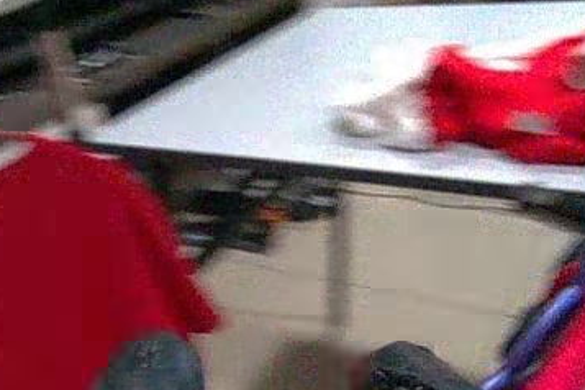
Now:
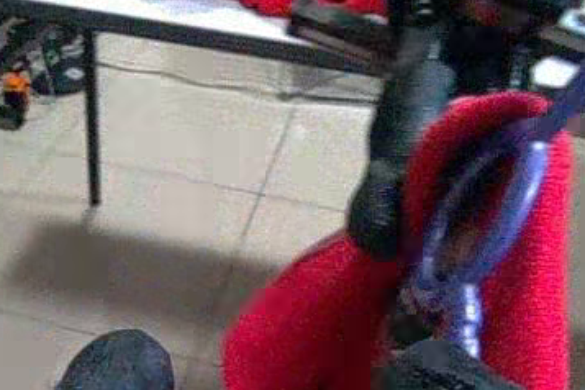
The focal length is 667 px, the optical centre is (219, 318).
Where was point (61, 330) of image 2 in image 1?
out of view
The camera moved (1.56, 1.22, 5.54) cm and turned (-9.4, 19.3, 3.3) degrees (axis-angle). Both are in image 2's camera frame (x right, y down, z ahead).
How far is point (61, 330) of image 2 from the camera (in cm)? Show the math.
Match in image 1: out of view, so can't triangulate
Depth by eye ≈ 125.2 cm
